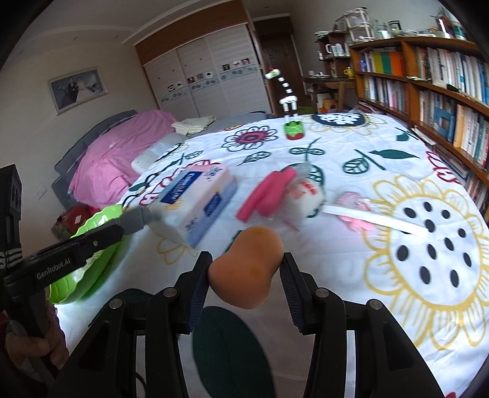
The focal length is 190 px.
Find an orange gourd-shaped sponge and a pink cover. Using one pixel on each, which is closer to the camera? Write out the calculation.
Orange gourd-shaped sponge: at (240, 275), depth ≈ 9.3 cm
Pink cover: at (104, 174), depth ≈ 117.9 cm
Comparison: 9.3 < 117.9
Closer to the camera: orange gourd-shaped sponge
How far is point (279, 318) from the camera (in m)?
0.14
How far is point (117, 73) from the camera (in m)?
2.12
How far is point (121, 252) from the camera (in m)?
0.27
